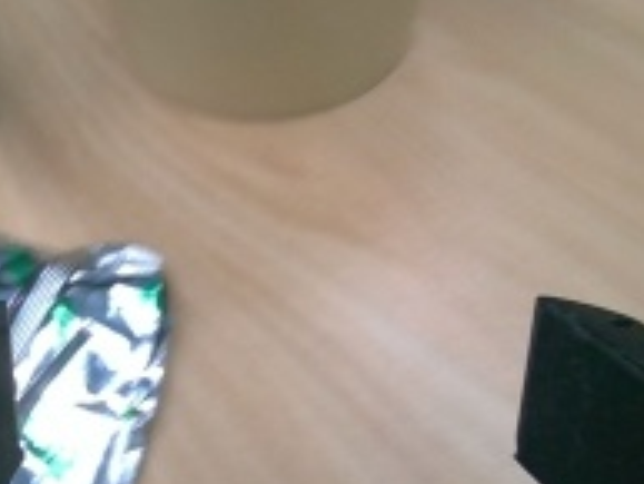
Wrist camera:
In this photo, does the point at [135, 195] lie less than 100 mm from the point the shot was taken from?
no
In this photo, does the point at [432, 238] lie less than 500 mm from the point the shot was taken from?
yes
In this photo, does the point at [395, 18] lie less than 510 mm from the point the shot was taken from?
yes
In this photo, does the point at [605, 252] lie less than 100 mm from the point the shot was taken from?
no
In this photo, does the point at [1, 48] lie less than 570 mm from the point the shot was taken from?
yes
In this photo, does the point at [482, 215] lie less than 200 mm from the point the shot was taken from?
no
